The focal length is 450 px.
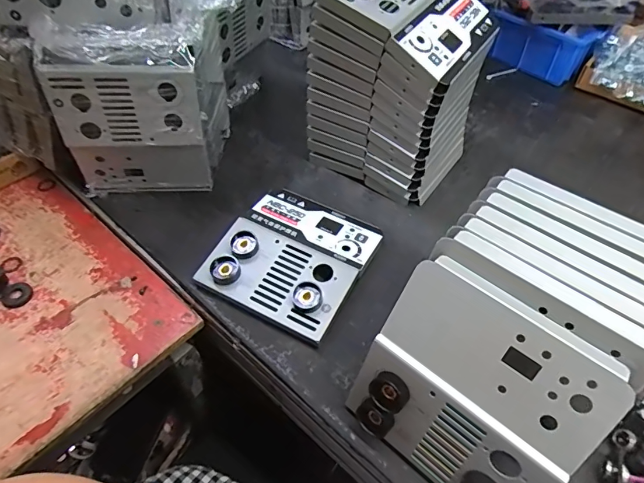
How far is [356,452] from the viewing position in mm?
393

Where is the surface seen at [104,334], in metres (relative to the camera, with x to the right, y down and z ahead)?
(-0.233, 0.100, 0.481)

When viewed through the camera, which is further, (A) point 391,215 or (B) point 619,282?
(A) point 391,215

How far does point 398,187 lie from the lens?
57.1 centimetres

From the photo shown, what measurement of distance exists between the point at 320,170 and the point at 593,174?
388 mm

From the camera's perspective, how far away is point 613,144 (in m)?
0.68

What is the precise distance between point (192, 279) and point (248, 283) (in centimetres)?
6.3

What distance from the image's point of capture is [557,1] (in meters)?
0.71

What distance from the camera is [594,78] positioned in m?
0.76

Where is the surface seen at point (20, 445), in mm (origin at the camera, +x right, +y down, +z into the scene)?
(-276, 186, 410)

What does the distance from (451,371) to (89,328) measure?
37.9 cm

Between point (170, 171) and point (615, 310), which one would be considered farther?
point (170, 171)

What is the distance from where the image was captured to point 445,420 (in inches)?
13.47

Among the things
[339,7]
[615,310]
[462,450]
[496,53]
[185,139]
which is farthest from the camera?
[496,53]

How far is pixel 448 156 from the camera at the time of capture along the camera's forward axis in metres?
0.60

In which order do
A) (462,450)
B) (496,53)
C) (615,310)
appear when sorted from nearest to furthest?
1. (615,310)
2. (462,450)
3. (496,53)

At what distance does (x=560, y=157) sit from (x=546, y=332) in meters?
0.45

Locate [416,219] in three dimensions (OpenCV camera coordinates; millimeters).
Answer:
(120, -29, 569)

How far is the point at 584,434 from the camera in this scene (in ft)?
0.94

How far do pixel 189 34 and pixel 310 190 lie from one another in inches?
9.04

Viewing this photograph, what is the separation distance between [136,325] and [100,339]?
0.04 m

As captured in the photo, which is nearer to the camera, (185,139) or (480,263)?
(480,263)

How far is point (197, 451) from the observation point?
0.74 m
